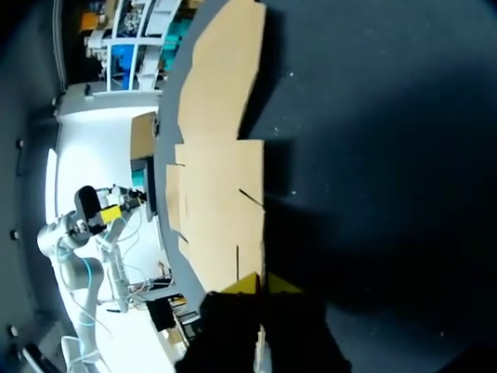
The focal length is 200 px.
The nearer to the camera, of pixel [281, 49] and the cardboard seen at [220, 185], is pixel [281, 49].
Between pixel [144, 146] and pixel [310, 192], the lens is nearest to pixel [310, 192].
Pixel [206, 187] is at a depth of 21 centimeters.
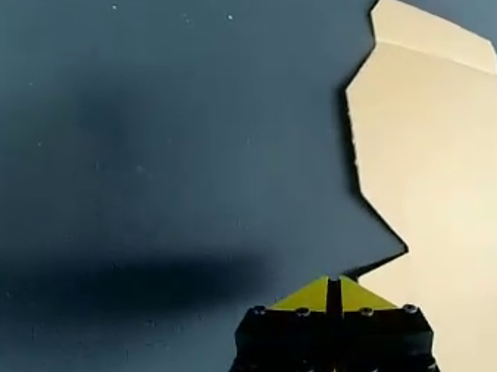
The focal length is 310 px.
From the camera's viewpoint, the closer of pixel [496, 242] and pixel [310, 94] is pixel [310, 94].
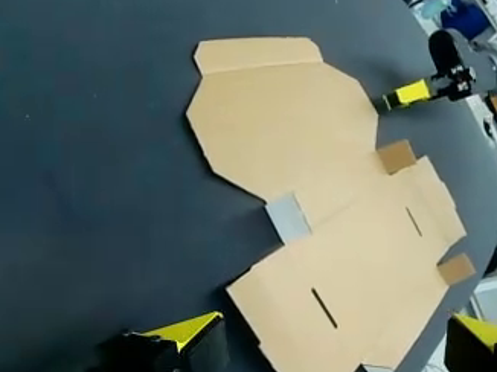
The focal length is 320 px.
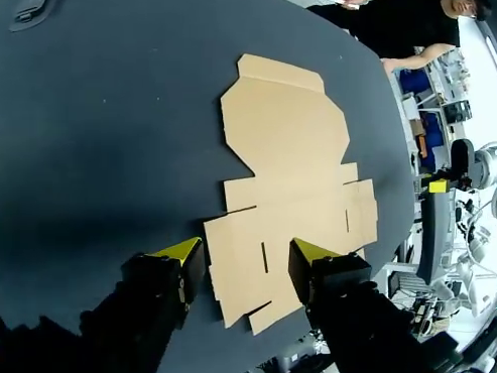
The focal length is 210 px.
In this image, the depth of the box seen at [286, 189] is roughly 29 centimeters.
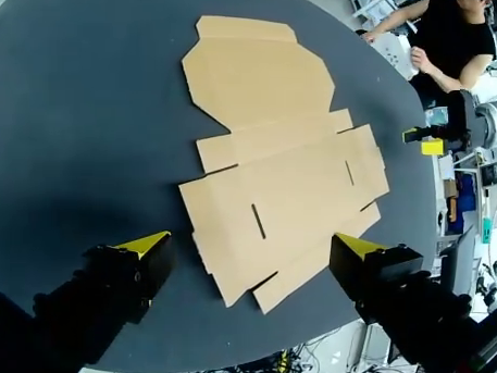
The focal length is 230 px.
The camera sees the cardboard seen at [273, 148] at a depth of 29 centimeters.
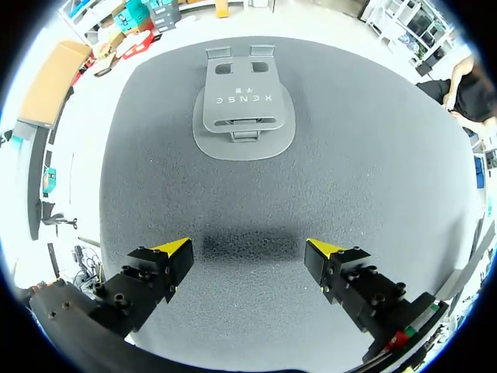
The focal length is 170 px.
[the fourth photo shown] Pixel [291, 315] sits 29 centimeters from the camera.
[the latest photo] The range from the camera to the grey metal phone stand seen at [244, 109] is 10 centimeters.
